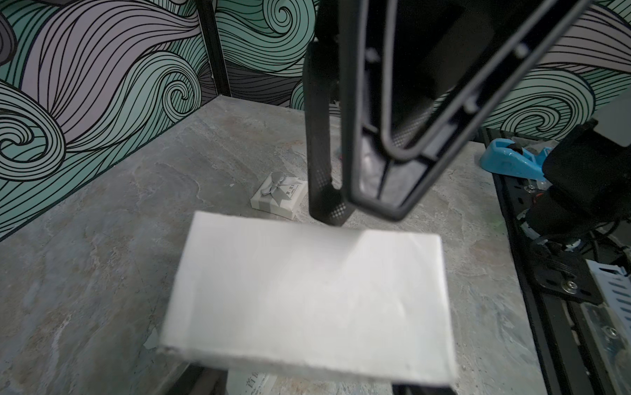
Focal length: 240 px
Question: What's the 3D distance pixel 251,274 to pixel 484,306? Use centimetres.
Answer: ~33 cm.

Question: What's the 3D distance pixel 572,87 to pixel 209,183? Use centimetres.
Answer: ~76 cm.

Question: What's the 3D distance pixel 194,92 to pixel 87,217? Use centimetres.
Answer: ~43 cm.

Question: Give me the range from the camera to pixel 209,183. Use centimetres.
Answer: ~44 cm.

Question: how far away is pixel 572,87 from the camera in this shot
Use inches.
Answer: ~20 in.

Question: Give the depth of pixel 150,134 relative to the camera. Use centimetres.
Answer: ~57 cm.

